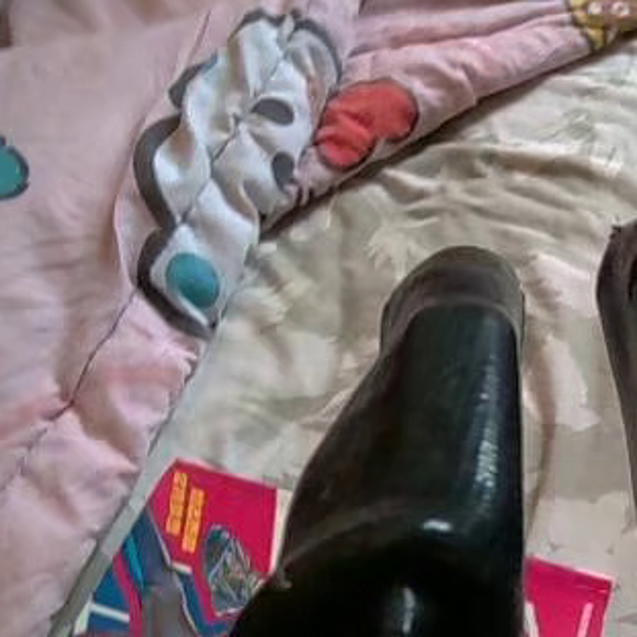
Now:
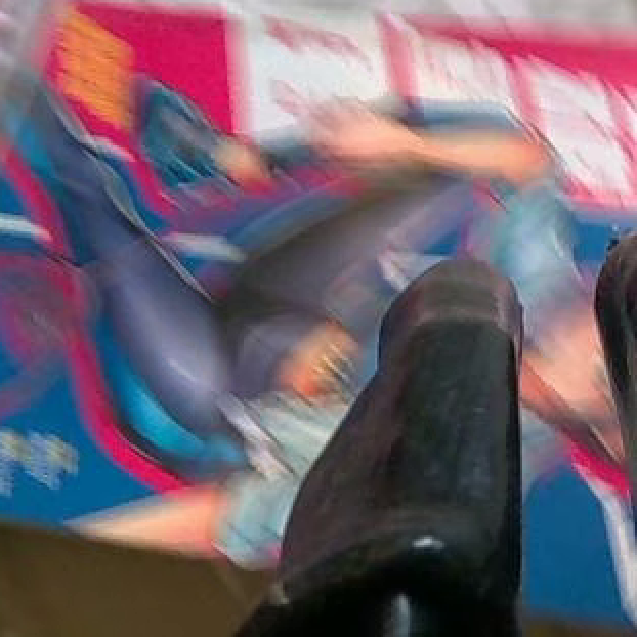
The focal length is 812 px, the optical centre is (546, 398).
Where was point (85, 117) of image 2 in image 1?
[174, 547]
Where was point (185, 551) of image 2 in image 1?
out of view
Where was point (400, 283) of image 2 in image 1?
out of view
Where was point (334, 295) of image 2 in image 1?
out of view
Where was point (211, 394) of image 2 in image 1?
out of view
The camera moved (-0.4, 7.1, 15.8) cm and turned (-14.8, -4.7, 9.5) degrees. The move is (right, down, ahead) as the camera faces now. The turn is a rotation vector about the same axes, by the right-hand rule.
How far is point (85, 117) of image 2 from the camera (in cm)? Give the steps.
Same point in image 1: (174, 547)
Lens distortion: small
Corrected for the turn = (174, 547) rotated by (14.8, 4.7, -9.5) degrees = (270, 386)
Shift in y = 386 - 117 = 269 px
Pixels from centre = 386 - 398 = -12 px
Depth = (focal length * move down - pixels from centre * move ahead) / shift = (812 * 7.1 - (-12) * 15.8) / 269 = (5765.2 - (-189.6)) / 269 = 5954.8 / 269 = 22.1 cm
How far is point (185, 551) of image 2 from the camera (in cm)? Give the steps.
Same point in image 1: out of view, so can't triangulate
Depth: about 18.4 cm
